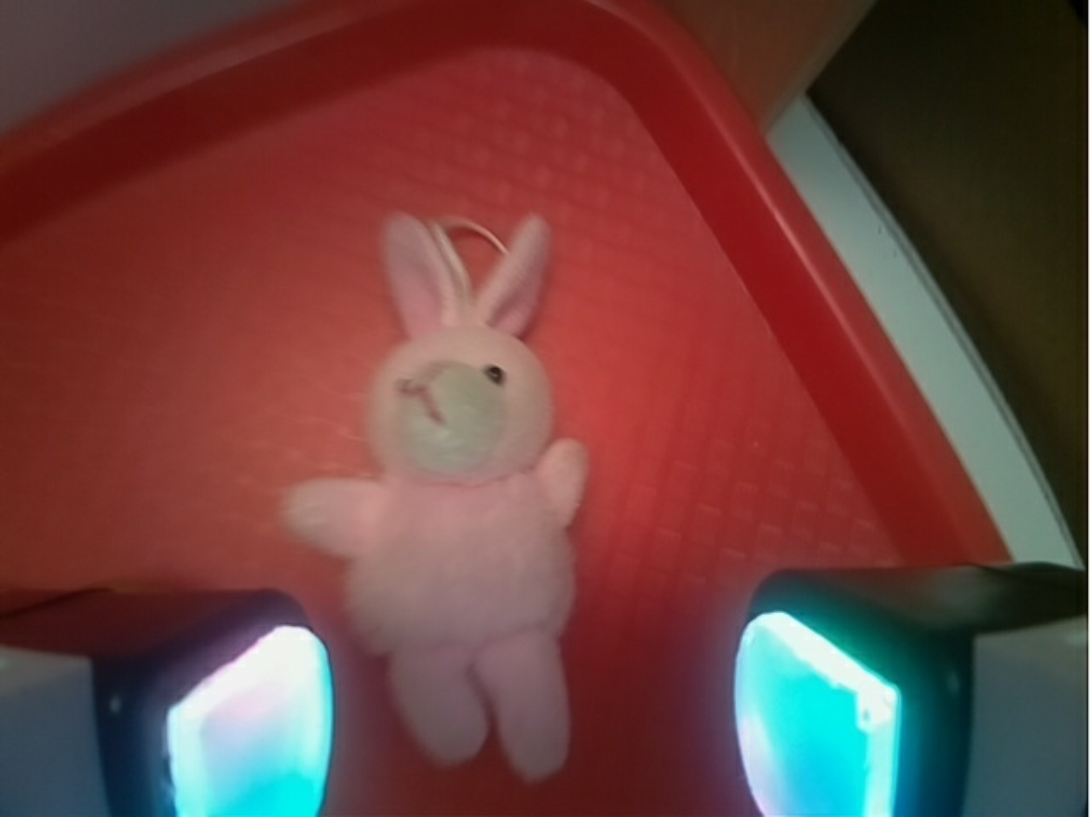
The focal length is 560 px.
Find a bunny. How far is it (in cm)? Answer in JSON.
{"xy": [455, 545], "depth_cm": 9.6}
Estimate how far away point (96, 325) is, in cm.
12.1
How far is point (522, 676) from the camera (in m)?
0.094
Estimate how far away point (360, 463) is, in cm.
12.3
